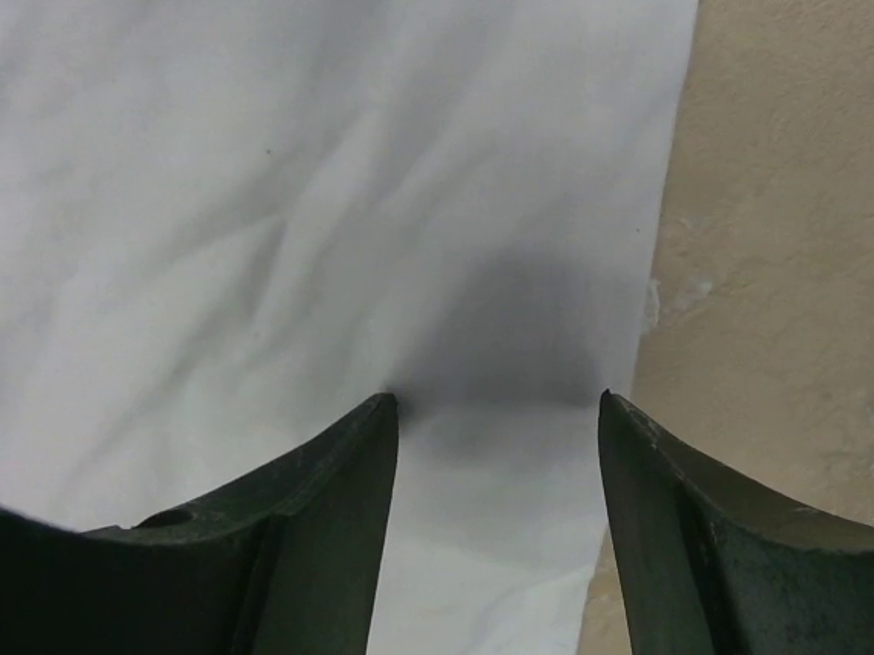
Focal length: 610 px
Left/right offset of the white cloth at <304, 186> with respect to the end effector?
Left: 3.9 centimeters.
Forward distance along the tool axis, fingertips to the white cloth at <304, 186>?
Roughly 2.1 centimeters.
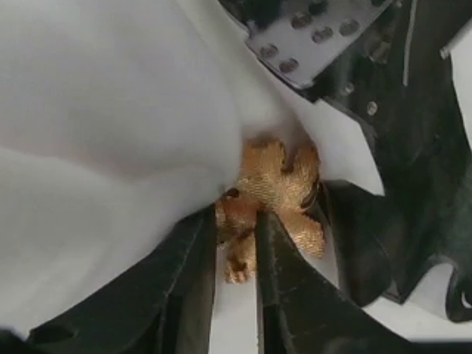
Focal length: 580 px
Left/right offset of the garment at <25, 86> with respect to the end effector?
Left: 4.2 centimeters.
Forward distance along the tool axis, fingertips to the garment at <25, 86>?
Roughly 0.6 centimeters.
